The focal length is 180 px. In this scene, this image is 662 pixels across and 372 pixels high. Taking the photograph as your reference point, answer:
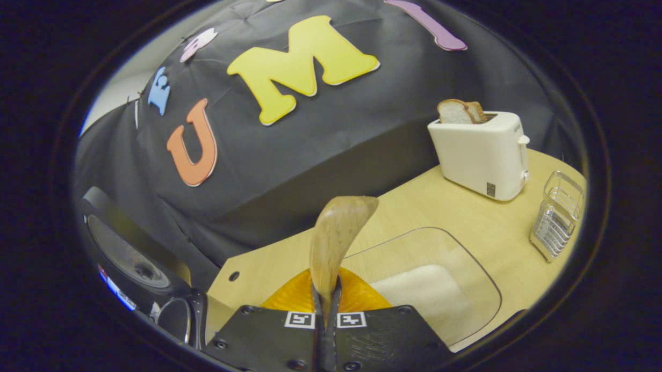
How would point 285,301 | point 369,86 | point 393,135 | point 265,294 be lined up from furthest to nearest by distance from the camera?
point 393,135 → point 369,86 → point 265,294 → point 285,301

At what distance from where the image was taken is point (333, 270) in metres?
0.092

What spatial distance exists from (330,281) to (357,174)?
0.422 metres

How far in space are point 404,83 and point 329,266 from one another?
0.475 m

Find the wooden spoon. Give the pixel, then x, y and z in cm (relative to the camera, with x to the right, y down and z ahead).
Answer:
(334, 234), at (0.2, 2.9, 9.2)

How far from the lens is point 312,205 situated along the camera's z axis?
0.557 m

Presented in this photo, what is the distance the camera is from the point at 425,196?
399 millimetres

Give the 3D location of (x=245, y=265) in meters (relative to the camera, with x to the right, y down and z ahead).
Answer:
(-0.291, 0.304, 0.495)

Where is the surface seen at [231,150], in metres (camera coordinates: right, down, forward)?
(-0.308, -0.137, 0.486)

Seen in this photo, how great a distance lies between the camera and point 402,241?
0.312 m

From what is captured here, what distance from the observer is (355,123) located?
1.388ft

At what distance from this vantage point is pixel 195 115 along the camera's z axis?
446 millimetres

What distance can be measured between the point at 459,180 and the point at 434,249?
8.46 inches

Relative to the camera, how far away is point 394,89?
1.196 feet

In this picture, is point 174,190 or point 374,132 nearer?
point 374,132

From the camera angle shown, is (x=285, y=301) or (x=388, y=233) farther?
(x=388, y=233)

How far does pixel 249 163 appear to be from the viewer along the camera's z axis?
1.635ft

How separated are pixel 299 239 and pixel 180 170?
1.943ft
